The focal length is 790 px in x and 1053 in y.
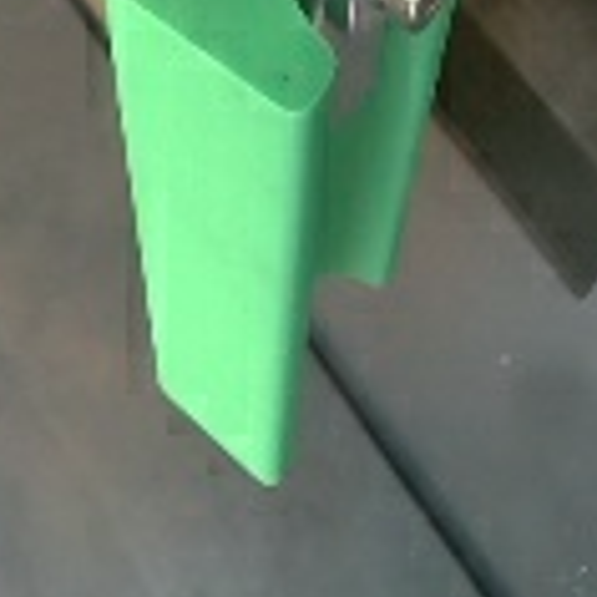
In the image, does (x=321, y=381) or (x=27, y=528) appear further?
(x=321, y=381)

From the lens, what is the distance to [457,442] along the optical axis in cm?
40.1

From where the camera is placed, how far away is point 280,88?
0.107 meters

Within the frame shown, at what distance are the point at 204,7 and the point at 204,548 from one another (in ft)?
1.008

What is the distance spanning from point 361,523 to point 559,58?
0.188 m

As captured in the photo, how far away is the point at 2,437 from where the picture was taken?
0.390 m

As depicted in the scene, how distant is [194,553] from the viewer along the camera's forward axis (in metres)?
0.388

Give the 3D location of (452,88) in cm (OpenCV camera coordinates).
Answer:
(6.6, -6.8, 33.9)

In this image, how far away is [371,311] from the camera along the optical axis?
407mm

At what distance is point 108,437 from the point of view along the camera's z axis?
0.395 metres

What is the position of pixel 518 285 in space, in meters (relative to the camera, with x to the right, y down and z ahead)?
(0.100, -0.005, 0.373)

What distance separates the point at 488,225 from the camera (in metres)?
0.373

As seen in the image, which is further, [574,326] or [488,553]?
[488,553]

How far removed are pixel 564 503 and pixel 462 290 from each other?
0.282 feet

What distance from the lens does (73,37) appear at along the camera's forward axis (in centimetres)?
44.2

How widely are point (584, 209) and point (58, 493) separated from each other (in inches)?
10.27

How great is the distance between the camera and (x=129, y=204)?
42.3cm

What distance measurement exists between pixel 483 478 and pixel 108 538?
0.182 metres

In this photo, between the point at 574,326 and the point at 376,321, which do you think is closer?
the point at 574,326

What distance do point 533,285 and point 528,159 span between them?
0.052m

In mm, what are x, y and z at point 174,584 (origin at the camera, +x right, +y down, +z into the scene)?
(-60, 102, 384)
